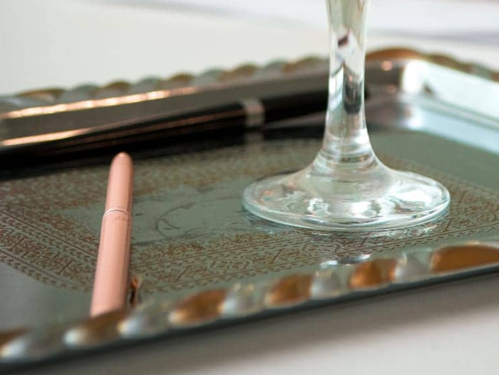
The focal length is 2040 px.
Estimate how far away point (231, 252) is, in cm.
58.4
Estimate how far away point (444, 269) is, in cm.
55.6
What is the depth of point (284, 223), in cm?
60.9
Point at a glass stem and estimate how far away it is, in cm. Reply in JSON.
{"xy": [348, 58], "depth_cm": 65.3}
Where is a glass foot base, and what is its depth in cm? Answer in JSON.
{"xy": [348, 198], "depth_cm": 63.0}
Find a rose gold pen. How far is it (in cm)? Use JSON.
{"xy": [114, 241], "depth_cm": 57.0}
